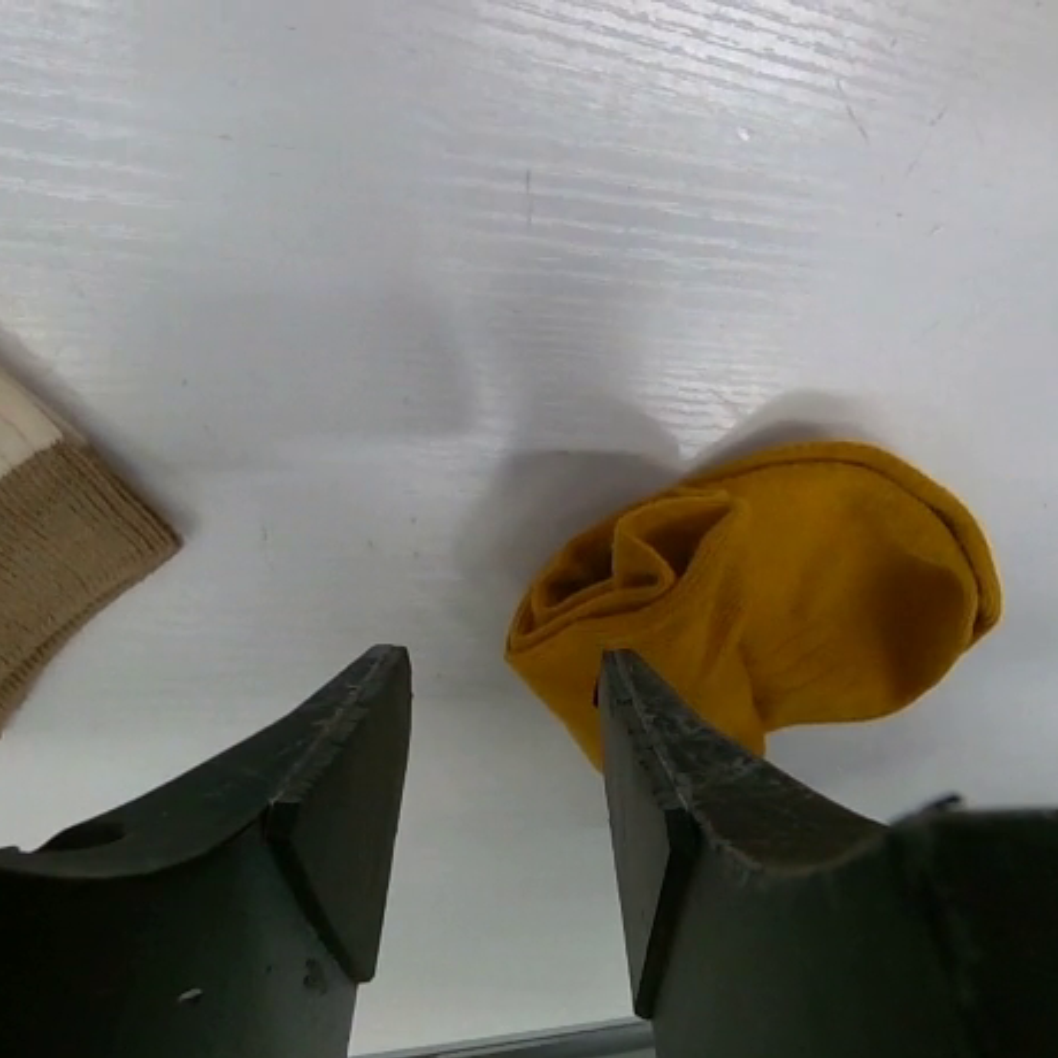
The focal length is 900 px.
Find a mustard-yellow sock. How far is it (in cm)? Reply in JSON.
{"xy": [803, 585], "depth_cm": 21.8}
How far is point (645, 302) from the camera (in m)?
0.18
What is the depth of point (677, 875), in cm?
7.1
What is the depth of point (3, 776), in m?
0.20
